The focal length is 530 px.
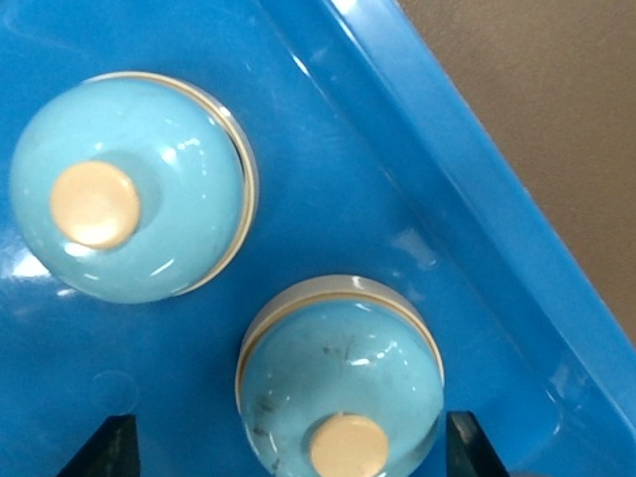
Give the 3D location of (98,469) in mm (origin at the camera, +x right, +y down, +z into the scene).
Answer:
(-52, 55, 126)

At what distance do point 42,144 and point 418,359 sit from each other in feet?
0.352

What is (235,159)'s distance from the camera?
13.6 cm

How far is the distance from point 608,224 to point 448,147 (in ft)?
0.251

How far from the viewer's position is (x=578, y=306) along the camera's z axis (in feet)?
0.455

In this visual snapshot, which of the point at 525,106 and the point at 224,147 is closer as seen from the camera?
the point at 224,147

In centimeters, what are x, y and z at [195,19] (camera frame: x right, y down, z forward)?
(-3.5, -6.2, 14.8)

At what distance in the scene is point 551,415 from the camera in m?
0.176

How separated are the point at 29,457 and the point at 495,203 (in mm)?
171

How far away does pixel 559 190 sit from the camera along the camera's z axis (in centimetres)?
16.6

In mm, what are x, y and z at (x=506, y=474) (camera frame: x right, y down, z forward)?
(42, 53, 116)

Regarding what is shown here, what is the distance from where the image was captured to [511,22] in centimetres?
15.4

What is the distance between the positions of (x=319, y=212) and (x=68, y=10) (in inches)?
3.60

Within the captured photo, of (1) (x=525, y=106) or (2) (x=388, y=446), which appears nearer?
(2) (x=388, y=446)

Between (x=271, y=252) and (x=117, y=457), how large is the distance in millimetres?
70

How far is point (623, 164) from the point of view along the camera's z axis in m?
0.164

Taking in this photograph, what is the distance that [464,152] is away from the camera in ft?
0.423

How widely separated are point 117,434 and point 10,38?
0.373 ft

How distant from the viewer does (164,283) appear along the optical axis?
0.429 feet

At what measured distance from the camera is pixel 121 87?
0.412 feet

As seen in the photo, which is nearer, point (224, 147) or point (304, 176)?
point (224, 147)
